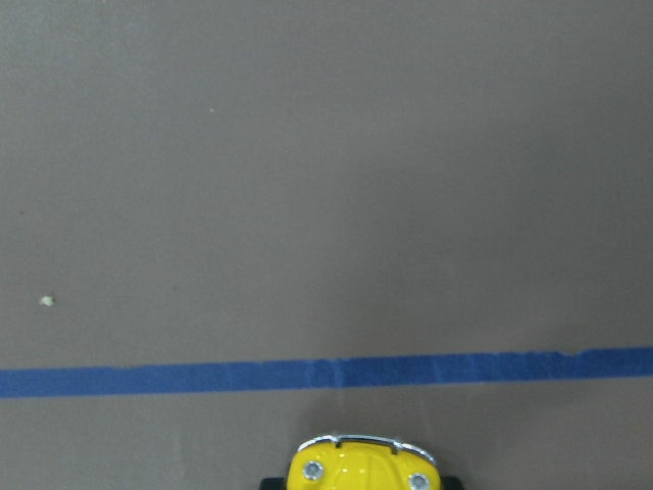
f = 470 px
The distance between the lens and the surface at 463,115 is 162 mm.
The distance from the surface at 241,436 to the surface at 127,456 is 42 mm.
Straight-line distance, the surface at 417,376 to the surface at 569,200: 80 mm.
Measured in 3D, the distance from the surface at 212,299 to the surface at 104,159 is 62 mm.
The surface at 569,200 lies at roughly 162 mm from the camera.
